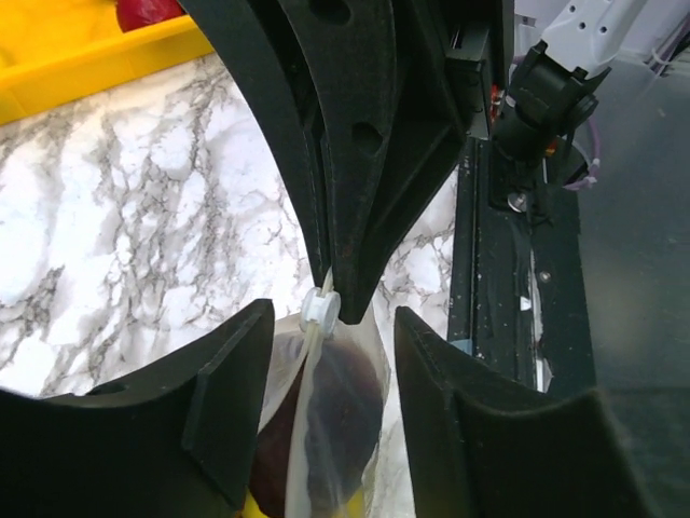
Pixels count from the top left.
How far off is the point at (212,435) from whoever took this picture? ~0.085 metres.
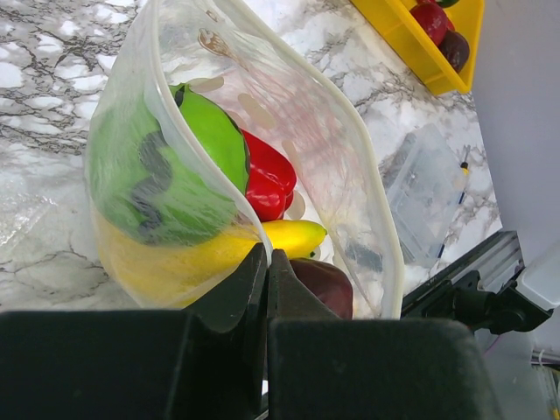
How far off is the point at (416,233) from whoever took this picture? ~0.537 metres.
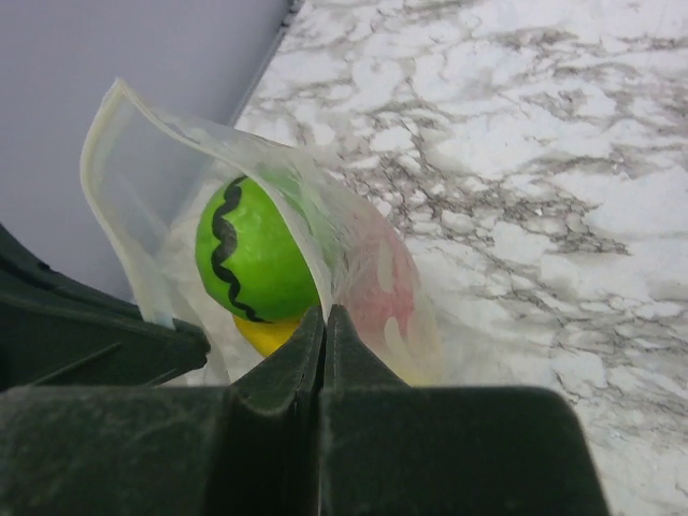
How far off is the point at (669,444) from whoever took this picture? ~0.332 metres.
